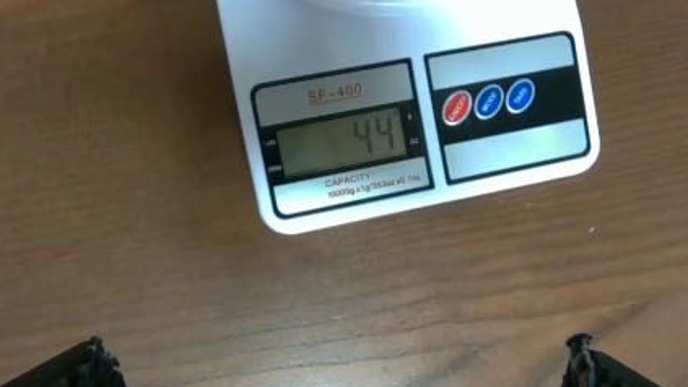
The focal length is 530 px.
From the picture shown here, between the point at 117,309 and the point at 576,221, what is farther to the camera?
the point at 576,221

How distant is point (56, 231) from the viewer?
0.219 meters

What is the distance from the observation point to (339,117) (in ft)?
0.709

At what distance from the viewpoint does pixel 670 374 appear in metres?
0.242

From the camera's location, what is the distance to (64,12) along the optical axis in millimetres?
227

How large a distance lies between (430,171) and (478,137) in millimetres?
26

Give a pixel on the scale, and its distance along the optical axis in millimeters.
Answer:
(391,210), 220 millimeters

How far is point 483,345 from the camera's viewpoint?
0.767 ft

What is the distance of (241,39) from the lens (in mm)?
211

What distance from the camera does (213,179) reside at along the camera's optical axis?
0.747ft

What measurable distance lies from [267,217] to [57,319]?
9.7cm

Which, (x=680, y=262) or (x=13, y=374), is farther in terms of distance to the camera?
(x=680, y=262)

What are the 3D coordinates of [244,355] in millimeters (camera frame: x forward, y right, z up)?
(223, -42, -68)

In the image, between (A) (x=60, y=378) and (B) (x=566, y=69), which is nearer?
(A) (x=60, y=378)

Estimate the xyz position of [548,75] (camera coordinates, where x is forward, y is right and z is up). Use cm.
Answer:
(22.7, 8.8, 5.1)

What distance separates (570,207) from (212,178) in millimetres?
162

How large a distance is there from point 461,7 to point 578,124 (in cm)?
7.2

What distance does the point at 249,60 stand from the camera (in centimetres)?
21.1
